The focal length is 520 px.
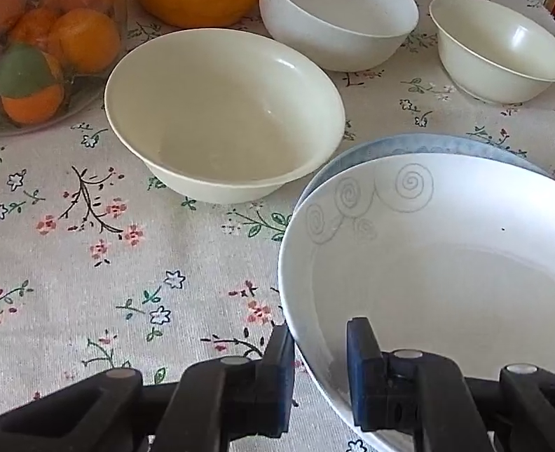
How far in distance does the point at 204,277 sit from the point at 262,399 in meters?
0.135

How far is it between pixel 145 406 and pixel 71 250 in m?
0.159

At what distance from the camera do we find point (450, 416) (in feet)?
0.250

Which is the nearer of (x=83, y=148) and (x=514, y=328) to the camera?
(x=514, y=328)

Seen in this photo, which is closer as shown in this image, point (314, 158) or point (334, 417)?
point (334, 417)

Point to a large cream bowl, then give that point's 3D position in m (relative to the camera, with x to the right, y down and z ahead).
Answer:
[224,113], at (-0.030, -0.064, 0.290)

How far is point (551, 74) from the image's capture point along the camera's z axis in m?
0.336

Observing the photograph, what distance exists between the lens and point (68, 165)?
257mm

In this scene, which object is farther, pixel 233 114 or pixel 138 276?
pixel 233 114

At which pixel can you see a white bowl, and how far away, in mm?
(333,3), 351 mm

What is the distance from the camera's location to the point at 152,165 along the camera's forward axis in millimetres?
211

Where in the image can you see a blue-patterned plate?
(428, 148)

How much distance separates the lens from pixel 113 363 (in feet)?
0.652

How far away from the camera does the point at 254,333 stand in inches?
8.51

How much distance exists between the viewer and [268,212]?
10.11 inches

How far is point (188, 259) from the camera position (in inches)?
9.16

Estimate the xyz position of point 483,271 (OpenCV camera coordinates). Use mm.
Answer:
(83, 19, 199)

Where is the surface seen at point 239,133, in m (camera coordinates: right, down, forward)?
(-0.022, -0.052, 0.288)

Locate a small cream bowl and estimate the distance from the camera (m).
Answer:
(498, 45), 0.372 m

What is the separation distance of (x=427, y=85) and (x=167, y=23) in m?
0.189

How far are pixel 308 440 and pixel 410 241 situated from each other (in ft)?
0.286
